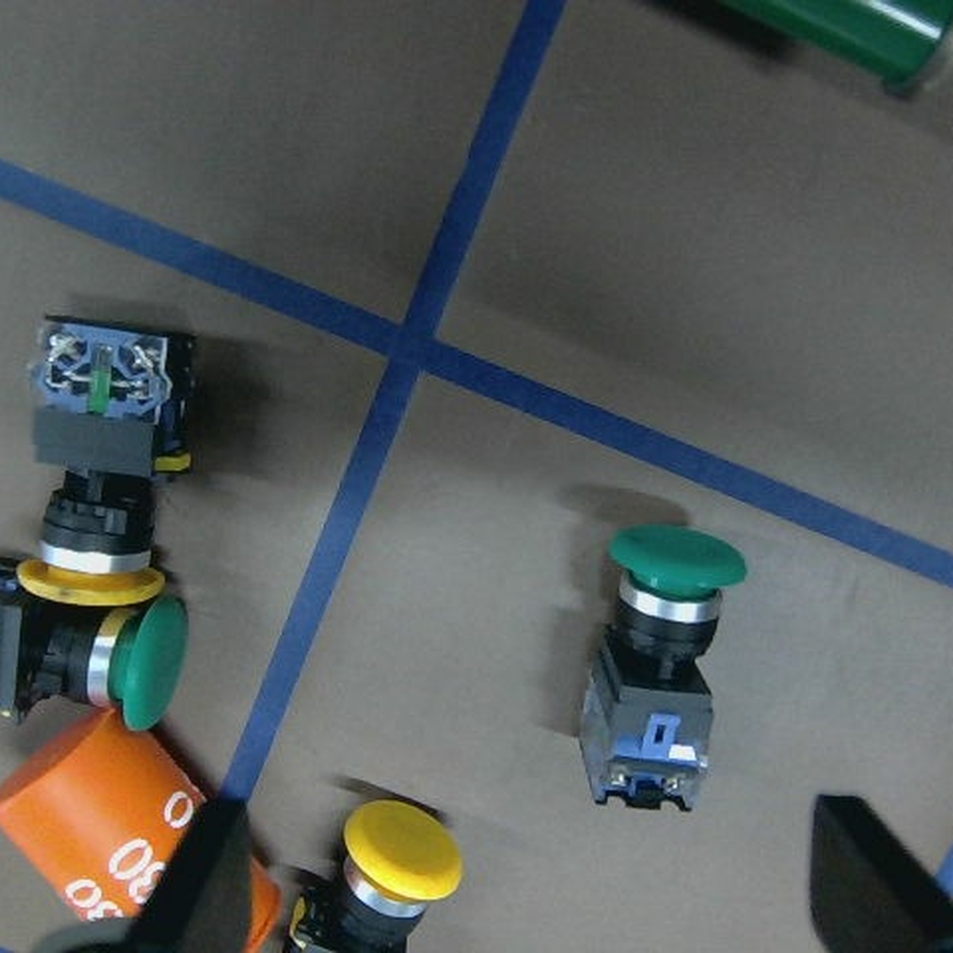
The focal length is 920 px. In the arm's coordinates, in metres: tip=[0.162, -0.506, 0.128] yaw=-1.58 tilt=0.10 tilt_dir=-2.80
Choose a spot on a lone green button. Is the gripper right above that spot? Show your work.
Lone green button: pixel (660, 658)
Where the gripper would land: (489, 582)
Error right in the picture ≈ 0.046 m
Error up in the picture ≈ -0.013 m
Picture right, in the arm's axes = (cos(yaw), sin(yaw)) = (cos(-1.58), sin(-1.58)) = (-0.009, -1.000)
Picture up, in the arm's axes = (-sin(yaw), cos(yaw)) = (1.000, -0.009)
Move = error right * picture right + error up * picture up = 0.046 * (-0.009, -1.000) + (-0.013) * (1.000, -0.009) = (-0.013, -0.046) m
Target = tip + move = (0.162, -0.506) + (-0.013, -0.046) = (0.149, -0.552) m
Distance to move = sqrt((-0.013)^2 + (-0.046)^2) = 0.048 m
Lined up (within 0.02 m)? 0.048 >= 0.02, so no
